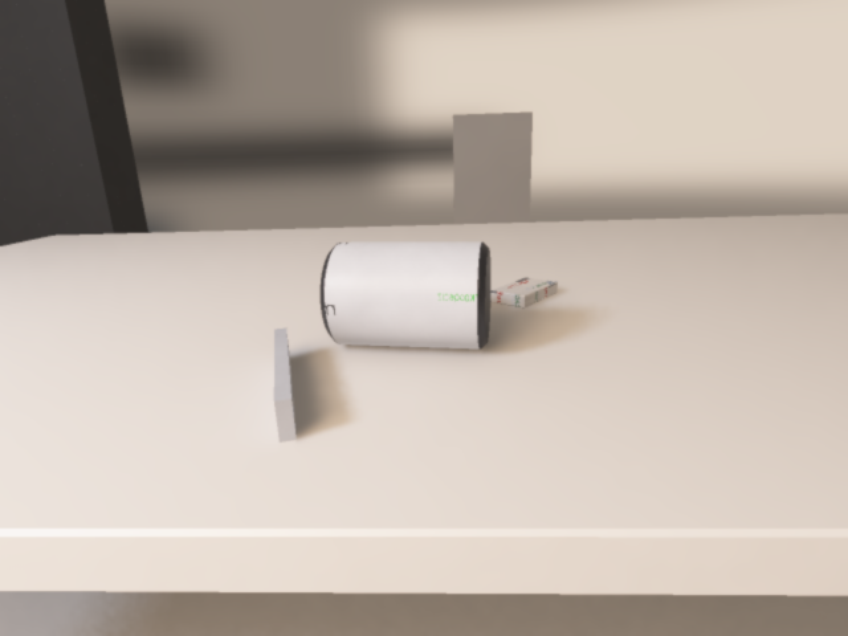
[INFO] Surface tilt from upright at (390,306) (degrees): 2
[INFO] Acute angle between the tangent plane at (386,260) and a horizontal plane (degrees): 37
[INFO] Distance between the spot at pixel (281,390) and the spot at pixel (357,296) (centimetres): 10
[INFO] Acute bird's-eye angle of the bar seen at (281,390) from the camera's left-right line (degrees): 75
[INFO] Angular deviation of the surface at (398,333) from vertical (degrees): 31
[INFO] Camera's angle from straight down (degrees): 73
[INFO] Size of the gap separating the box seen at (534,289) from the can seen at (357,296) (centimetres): 7
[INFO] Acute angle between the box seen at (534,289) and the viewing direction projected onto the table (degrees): 41
